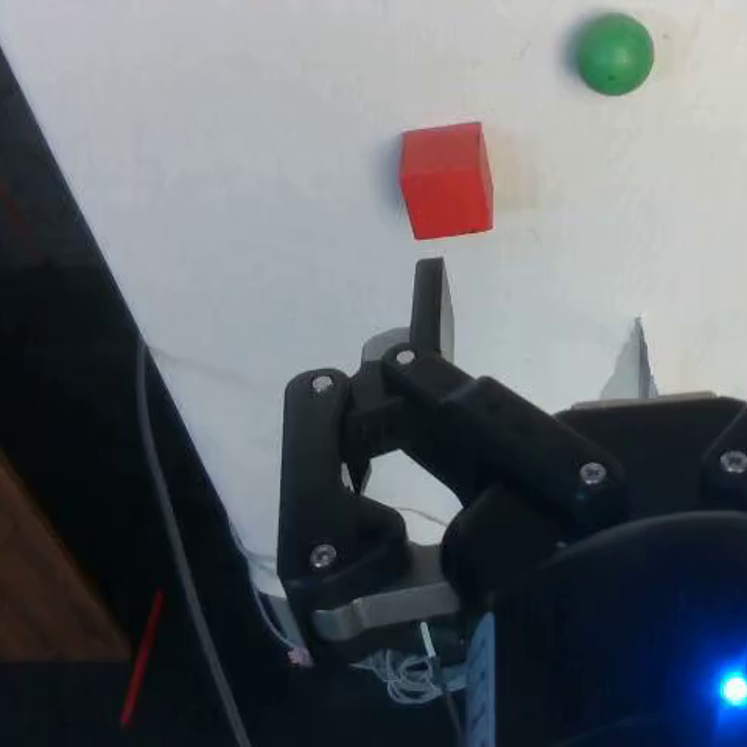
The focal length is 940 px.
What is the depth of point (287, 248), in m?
0.66
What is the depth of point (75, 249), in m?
1.34
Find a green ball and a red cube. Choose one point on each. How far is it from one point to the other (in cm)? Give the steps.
Green ball: at (612, 55), depth: about 51.6 cm
Red cube: at (445, 178), depth: about 55.9 cm
Gap in the image plane: about 10.9 cm
Depth gap = 55.9 - 51.6 = 4.3 cm
Straight-line distance = sqrt(gap in the image plane^2 + depth gap^2) = sqrt(10.9^2 + 4.3^2) = 11.7 cm
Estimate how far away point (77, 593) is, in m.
1.04
